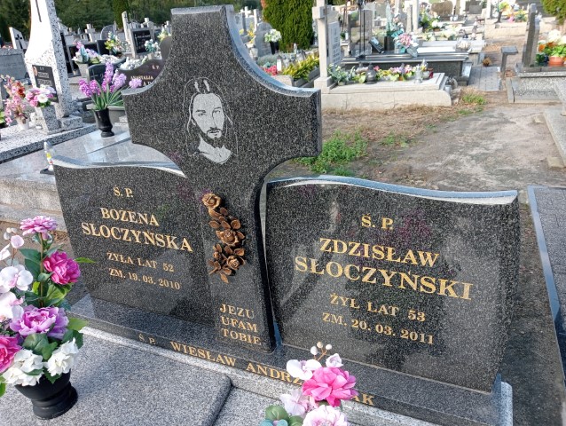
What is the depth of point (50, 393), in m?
1.422
